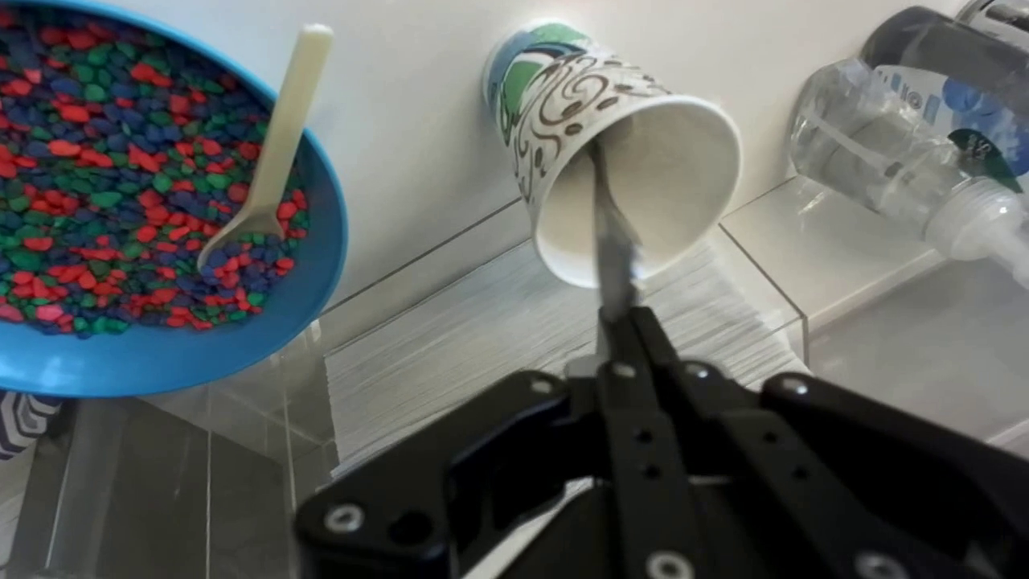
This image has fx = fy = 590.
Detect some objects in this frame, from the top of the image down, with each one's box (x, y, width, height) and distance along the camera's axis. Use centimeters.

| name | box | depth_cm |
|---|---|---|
| blue bowl | [0, 0, 347, 397] | 27.3 |
| clear bottle with label | [862, 7, 167, 186] | 31.1 |
| beige plastic spoon | [197, 24, 136, 245] | 20.0 |
| clear bottle with label | [790, 59, 239, 229] | 35.7 |

